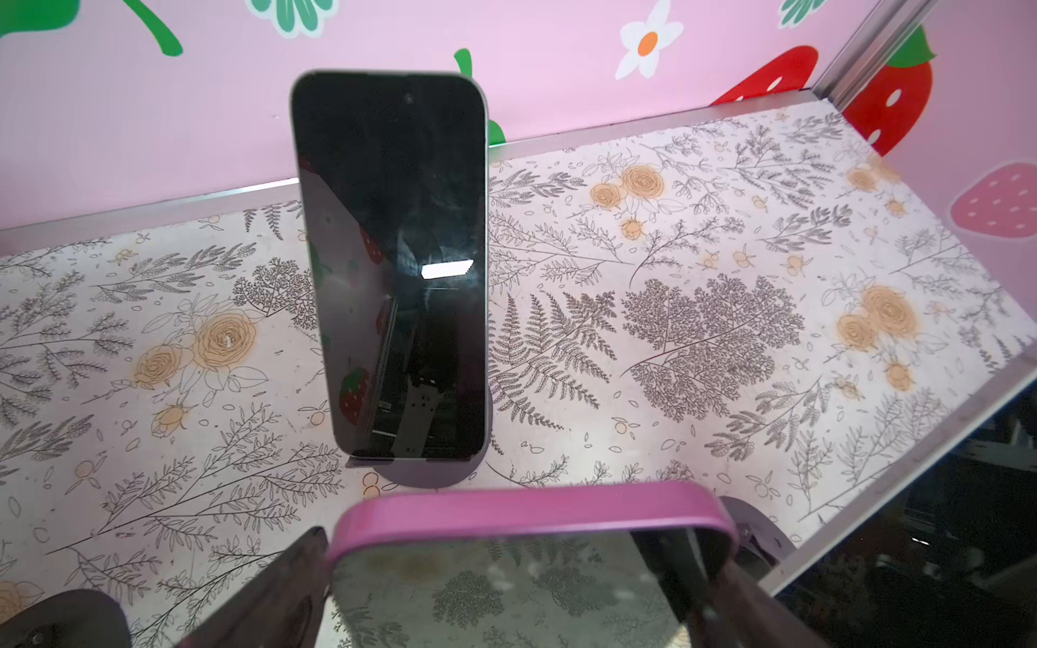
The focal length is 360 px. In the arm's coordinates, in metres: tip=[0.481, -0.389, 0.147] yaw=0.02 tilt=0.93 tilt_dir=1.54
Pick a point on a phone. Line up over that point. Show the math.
Phone: pixel (390, 133)
Going straight down, the gripper lands at: (486, 540)
Error right in the image ≈ -0.041 m
Error up in the image ≈ 0.125 m
Image right, in the arm's axes = (cos(yaw), sin(yaw)) = (cos(0.02), sin(0.02)) = (1.000, 0.020)
Image up, in the arm's axes = (-sin(yaw), cos(yaw)) = (-0.020, 1.000)
Move = error right · image right + error up · image up = -0.041 · (1.000, 0.020) + 0.125 · (-0.020, 1.000) = (-0.044, 0.124) m
Target = tip + move = (0.481, -0.389) + (-0.044, 0.124) = (0.437, -0.265) m
Length of the move = √((-0.044)² + 0.124²) = 0.132 m
Lined up before the move (within 0.02 m)? 0.132 ≥ 0.02, so no
